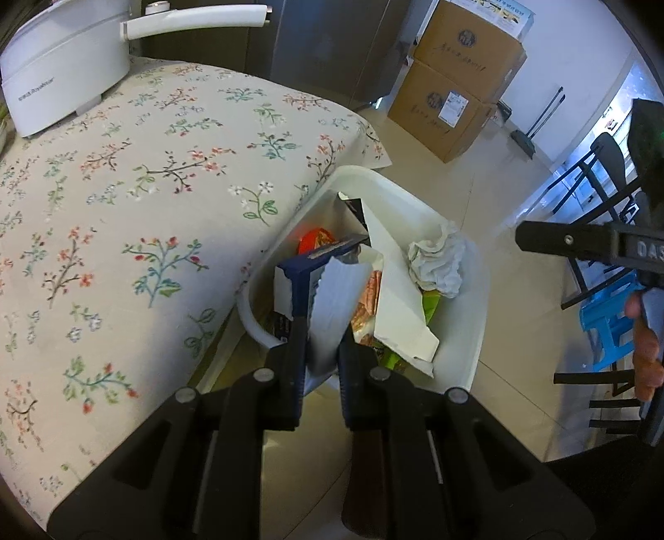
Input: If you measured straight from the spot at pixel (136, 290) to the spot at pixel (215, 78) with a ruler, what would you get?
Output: Roughly 283 millimetres.
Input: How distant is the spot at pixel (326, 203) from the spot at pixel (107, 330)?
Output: Looks like 236 millimetres.
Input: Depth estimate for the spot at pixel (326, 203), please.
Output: That's 274 millimetres.
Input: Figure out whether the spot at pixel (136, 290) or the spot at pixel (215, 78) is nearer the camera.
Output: Pretty sure it's the spot at pixel (136, 290).
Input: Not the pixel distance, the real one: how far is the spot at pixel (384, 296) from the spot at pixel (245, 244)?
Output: Around 117 millimetres.
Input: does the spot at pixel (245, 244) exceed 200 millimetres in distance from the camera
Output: No
